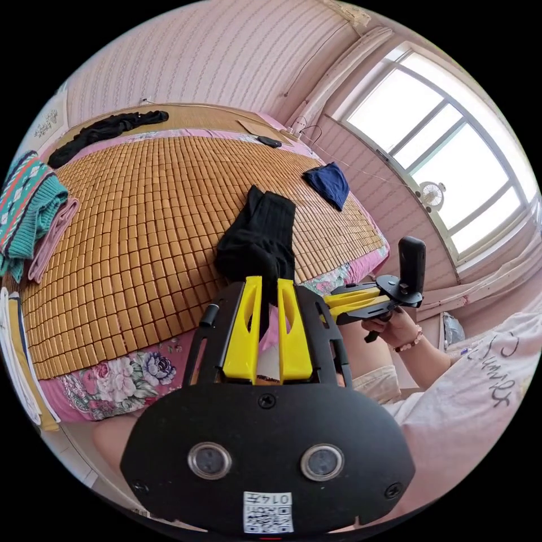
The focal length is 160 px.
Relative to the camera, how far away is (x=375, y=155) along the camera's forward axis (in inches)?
46.18

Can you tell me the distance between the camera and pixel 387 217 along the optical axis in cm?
133.1

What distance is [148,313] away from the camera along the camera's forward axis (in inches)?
10.12

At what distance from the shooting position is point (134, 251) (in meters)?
0.282

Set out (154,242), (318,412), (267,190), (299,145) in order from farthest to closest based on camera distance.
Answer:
(299,145), (267,190), (154,242), (318,412)

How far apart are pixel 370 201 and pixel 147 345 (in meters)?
1.982

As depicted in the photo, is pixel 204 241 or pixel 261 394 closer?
pixel 261 394

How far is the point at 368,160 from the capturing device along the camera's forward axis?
4.099 ft

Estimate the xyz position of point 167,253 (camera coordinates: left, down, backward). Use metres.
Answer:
(0.244, -0.054, -0.319)

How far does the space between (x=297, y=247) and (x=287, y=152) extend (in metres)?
0.857

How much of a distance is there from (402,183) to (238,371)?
192.7cm

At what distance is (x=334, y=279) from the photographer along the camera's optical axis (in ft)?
1.752

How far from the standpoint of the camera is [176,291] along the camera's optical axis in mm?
301

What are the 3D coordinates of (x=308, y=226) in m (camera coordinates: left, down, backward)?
(-0.138, -0.198, -0.594)

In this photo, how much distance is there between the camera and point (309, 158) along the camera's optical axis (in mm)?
1016

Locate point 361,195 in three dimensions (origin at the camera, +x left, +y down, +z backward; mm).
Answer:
(-974, -893, -1460)

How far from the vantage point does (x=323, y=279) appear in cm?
50.8

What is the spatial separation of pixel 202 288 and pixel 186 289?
36 millimetres

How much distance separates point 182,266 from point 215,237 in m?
0.121

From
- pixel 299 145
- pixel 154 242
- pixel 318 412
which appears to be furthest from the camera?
pixel 299 145

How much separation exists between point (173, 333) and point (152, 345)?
5.2cm

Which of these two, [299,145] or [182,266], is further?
[299,145]

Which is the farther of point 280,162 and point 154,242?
point 280,162
